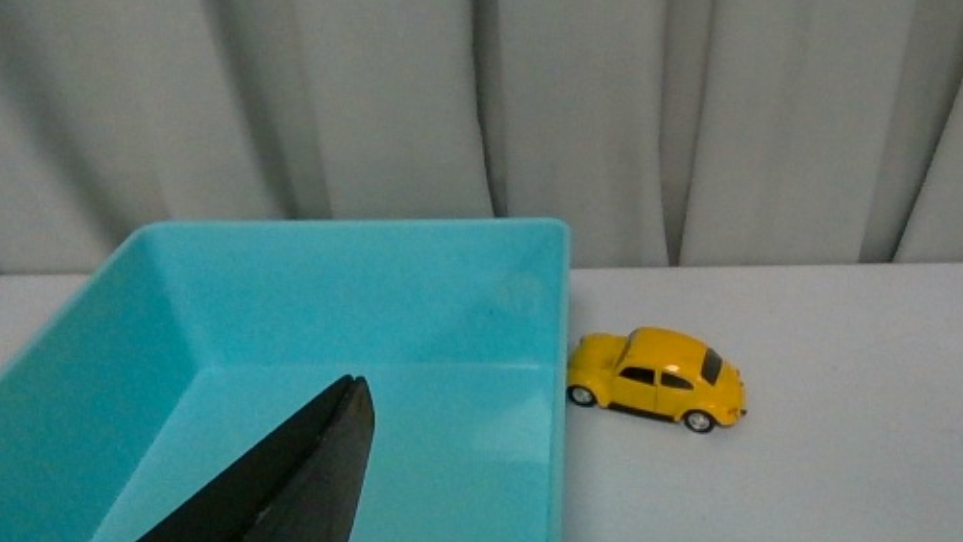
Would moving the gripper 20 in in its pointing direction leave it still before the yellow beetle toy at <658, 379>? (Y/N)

N

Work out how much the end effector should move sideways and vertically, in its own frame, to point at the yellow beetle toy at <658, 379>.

1.0 in right, then 8.7 in down

